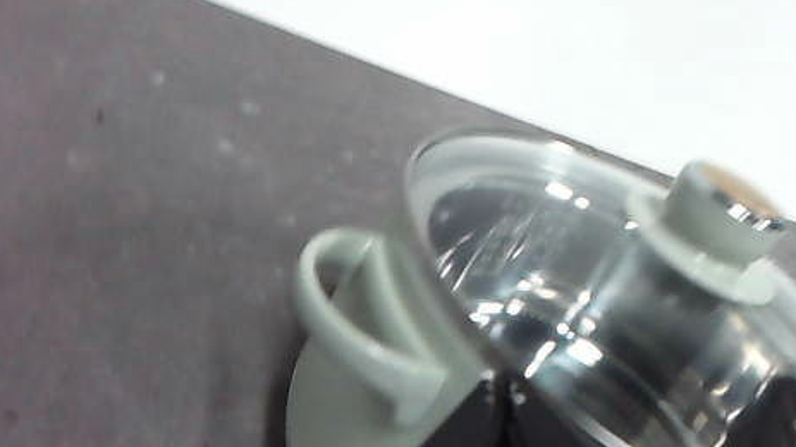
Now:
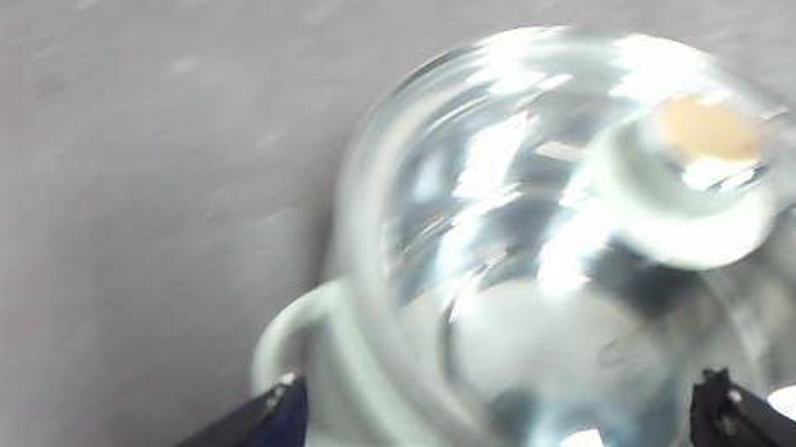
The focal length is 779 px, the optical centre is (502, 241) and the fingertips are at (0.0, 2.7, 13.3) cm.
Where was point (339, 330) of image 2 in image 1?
[379, 265]
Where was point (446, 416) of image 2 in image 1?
[480, 335]
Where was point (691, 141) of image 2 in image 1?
[730, 190]
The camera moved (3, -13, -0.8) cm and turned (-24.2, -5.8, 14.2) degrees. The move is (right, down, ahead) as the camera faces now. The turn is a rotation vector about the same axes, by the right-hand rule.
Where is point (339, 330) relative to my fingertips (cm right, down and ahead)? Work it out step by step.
In image 1: (379, 265)
Lens distortion: small
Without the rotation = (379, 265) rotated by (24.2, 5.8, -14.2) degrees = (421, -53)
Disparity in y = -53 - 330 = -383 px
Pixels from centre = -53 - 241 = -294 px
Depth = (focal length * move down - pixels from centre * move ahead) / disparity = (779 * (-13) - (-294) * (-0.8)) / (-383) = (-10127 - 235.2) / (-383) = -10362.2 / (-383) = 27.1 cm
Right of the camera = (x - centre x) * depth / focal length = (339 - 502) * 27.1 / 779 = -5.7 cm
Down from the camera = (y - centre y) * depth / focal length = (330 - 241) * 27.1 / 779 = 3.1 cm
From the fingertips = (right, down, depth) - fingertips = (-5.7, 3.1, 27.1) - (0.0, 2.7, 13.3) = (-5.7, 0.4, 13.8) cm
Is that point where the fingertips would close? no
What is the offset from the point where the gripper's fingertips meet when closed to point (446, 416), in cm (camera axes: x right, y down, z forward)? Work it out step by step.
In image 1: (480, 335)
Lens distortion: small
Without the rotation = (480, 335) rotated by (24.2, 5.8, -14.2) degrees = (542, -6)
Disparity in y = -6 - 416 = -422 px
Pixels from centre = -6 - 241 = -247 px
Depth = (focal length * move down - pixels from centre * move ahead) / disparity = (779 * (-13) - (-247) * (-0.8)) / (-422) = (-10127 - 197.6) / (-422) = -10324.6 / (-422) = 24.5 cm
Right of the camera = (x - centre x) * depth / focal length = (446 - 502) * 24.5 / 779 = -1.8 cm
Down from the camera = (y - centre y) * depth / focal length = (416 - 241) * 24.5 / 779 = 5.5 cm
From the fingertips = (right, down, depth) - fingertips = (-1.8, 5.5, 24.5) - (0.0, 2.7, 13.3) = (-1.8, 2.8, 11.2) cm
Is that point where the fingertips would close? no
